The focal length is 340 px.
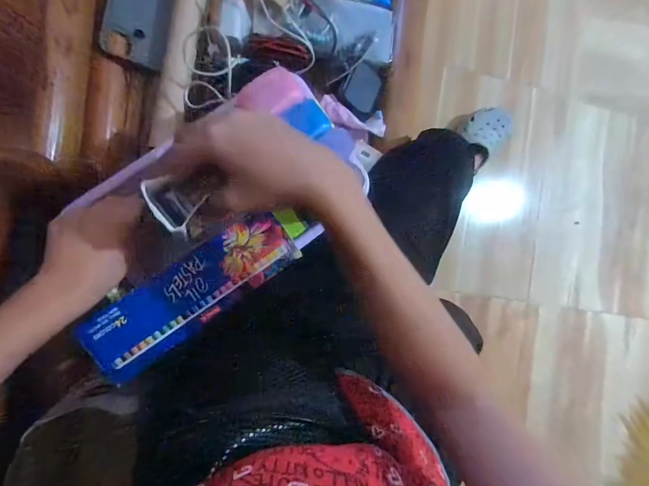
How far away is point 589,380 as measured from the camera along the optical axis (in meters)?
0.963

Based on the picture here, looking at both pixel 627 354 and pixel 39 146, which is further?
pixel 627 354

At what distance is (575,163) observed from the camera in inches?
37.04

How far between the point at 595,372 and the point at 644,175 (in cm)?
62.5

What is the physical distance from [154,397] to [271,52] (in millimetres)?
420

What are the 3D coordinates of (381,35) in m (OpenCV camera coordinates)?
(0.077, -0.283, 0.462)

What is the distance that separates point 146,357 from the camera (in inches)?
12.69

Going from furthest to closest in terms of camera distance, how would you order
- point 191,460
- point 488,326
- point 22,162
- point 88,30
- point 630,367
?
point 630,367 > point 488,326 > point 88,30 > point 22,162 > point 191,460

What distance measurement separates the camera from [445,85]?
0.952 m

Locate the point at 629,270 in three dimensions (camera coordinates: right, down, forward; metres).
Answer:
(0.941, 0.084, 1.049)

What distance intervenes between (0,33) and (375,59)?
1.329 feet

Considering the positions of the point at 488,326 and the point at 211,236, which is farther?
the point at 488,326

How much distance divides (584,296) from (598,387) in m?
0.260

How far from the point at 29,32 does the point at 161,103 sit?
0.133 m

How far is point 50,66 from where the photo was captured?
361mm

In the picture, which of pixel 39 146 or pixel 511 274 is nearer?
pixel 39 146

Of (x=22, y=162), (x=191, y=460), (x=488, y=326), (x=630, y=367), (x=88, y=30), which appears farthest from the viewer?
(x=630, y=367)

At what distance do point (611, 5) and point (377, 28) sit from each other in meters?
1.063

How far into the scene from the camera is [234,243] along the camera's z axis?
341 mm

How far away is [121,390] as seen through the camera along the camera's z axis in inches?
12.40

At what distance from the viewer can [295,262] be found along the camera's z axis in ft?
1.146

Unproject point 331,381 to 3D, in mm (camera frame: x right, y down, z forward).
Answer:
(7, 133, 326)

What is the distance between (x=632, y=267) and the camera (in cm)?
105.4
